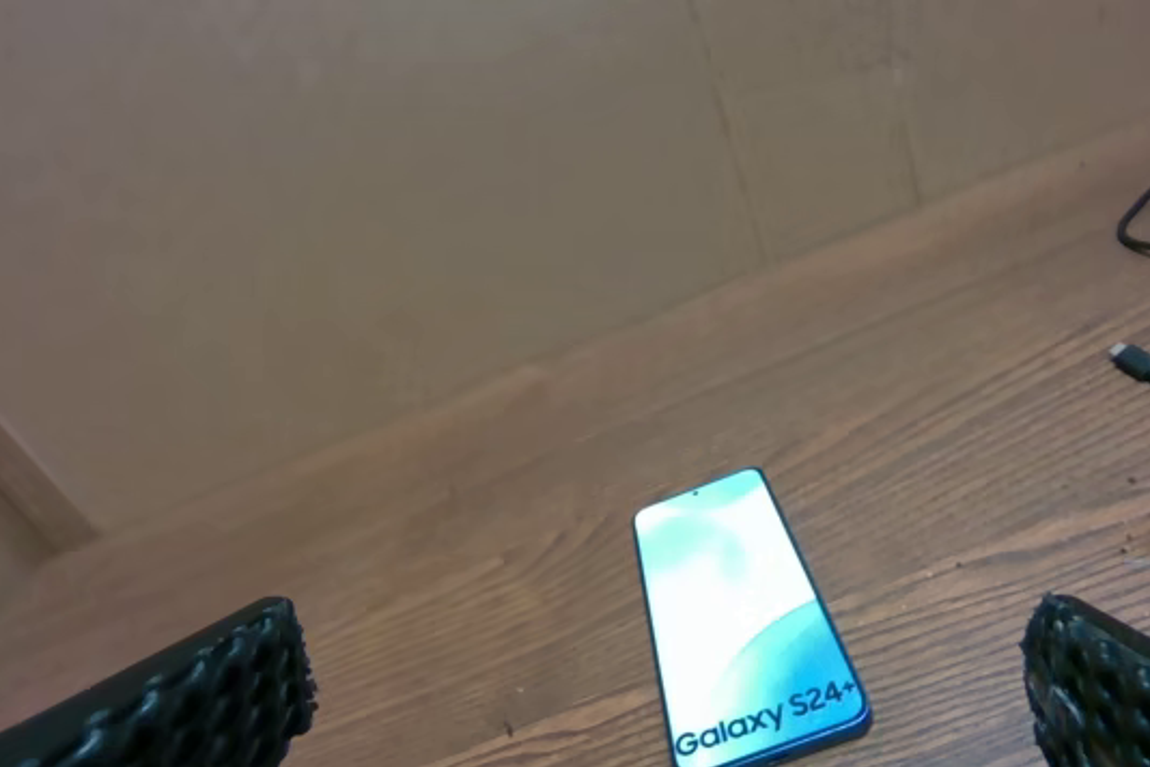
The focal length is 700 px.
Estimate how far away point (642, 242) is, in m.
0.605
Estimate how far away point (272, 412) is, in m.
0.623
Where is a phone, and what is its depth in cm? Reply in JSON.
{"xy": [763, 696], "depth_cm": 26.2}
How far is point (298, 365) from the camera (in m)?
0.609
